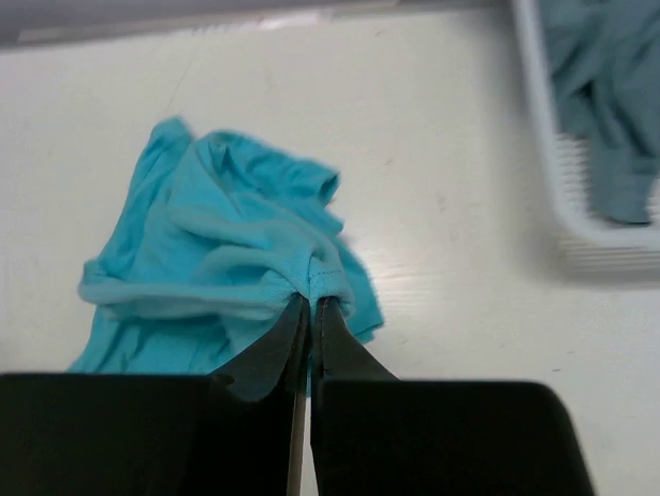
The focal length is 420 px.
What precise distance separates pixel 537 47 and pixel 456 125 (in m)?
0.11

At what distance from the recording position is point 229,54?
482 millimetres

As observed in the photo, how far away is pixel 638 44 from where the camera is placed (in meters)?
0.37

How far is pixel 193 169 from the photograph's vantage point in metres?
0.38

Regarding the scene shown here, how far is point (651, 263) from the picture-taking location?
0.40 m

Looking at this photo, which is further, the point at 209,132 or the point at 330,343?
the point at 209,132

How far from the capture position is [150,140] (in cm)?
43.4

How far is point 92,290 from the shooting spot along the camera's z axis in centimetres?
38.2

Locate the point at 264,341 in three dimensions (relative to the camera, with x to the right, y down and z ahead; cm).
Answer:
(-1.5, 2.2, 9.8)

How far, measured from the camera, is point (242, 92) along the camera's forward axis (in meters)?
0.47

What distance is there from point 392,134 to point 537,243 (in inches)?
7.20

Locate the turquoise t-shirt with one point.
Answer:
[226, 252]

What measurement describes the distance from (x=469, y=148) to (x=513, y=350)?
0.678ft

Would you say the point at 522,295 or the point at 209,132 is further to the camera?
the point at 209,132

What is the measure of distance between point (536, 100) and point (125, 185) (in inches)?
15.90

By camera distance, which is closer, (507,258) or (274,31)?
(507,258)

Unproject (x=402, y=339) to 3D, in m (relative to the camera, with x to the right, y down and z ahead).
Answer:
(0.069, 0.087, 0.394)

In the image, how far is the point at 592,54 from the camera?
0.39 metres
